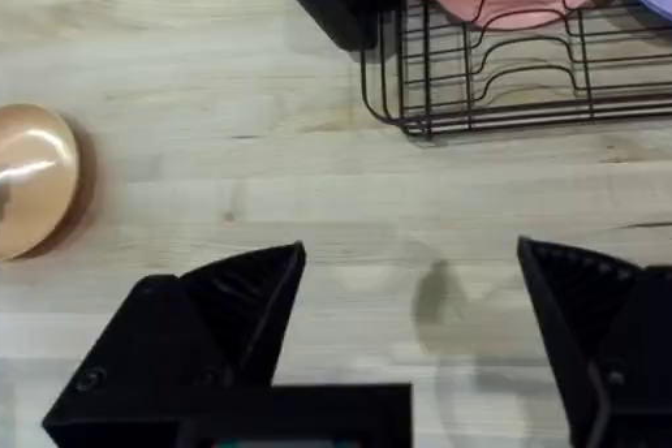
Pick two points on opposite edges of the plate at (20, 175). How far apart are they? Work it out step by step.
Actual size ~ 16.3 cm
Edges: (31, 104), (31, 249)
Apparent size = 249 - 104 = 145 px
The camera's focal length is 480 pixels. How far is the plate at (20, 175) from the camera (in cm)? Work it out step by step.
Depth = focal length * actual size / apparent size = 480 * 16.3 / 145 = 54.0 cm
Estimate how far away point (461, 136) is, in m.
0.462
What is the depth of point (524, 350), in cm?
41.7
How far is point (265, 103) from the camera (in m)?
0.505
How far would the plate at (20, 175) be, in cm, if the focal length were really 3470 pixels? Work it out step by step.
Depth = focal length * actual size / apparent size = 3470 * 16.3 / 145 = 390.1 cm
